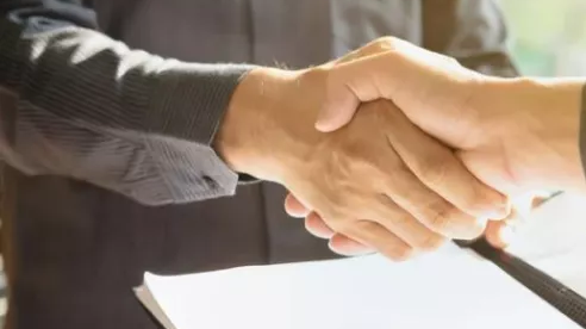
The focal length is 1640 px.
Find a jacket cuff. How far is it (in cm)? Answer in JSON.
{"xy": [192, 128], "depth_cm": 114.8}
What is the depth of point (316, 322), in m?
1.080
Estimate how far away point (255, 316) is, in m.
1.085
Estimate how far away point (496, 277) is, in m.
1.159
